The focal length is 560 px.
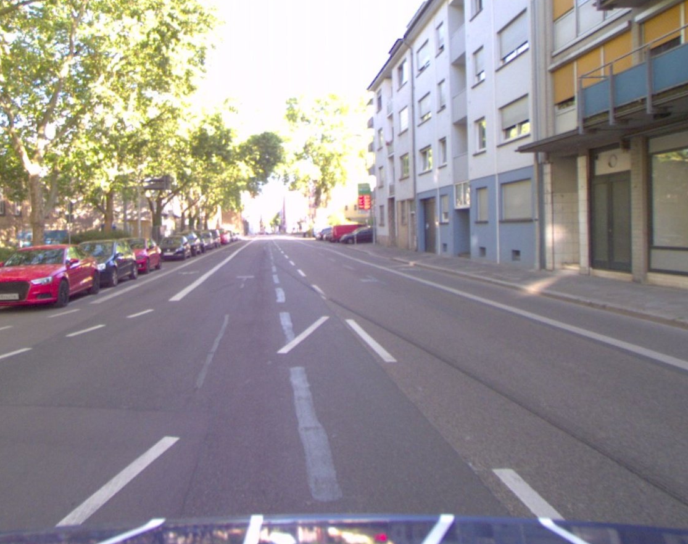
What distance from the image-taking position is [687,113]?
11.6 meters

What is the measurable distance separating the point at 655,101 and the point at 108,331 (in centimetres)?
1084

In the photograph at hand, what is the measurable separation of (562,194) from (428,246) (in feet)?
49.7

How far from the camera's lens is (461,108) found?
2561 cm

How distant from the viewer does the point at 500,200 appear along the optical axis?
71.6ft

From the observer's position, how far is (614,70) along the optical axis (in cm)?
1226

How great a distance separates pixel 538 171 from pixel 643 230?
184 inches

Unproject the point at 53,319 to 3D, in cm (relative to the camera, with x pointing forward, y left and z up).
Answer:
(1091, 608, -98)

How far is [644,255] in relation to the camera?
46.4 feet

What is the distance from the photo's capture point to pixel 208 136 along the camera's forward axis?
3101 cm

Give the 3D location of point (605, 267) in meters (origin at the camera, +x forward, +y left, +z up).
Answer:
(15.74, -6.50, 0.18)

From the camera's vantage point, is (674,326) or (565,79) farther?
(565,79)

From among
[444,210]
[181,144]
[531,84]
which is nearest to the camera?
[531,84]

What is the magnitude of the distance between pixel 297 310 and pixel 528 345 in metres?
4.63

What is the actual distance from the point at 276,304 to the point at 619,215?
888 cm

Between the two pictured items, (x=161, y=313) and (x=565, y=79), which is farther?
(x=565, y=79)

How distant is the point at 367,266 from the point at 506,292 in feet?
31.0

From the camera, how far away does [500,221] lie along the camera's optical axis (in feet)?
71.8

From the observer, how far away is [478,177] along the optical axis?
23.8m

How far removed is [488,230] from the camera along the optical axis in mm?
23066

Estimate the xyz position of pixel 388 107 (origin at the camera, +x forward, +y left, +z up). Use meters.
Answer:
(40.19, -2.79, 11.73)

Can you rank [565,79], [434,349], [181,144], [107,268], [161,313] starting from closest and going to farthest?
[434,349]
[161,313]
[107,268]
[565,79]
[181,144]

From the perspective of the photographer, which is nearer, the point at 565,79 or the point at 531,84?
the point at 565,79
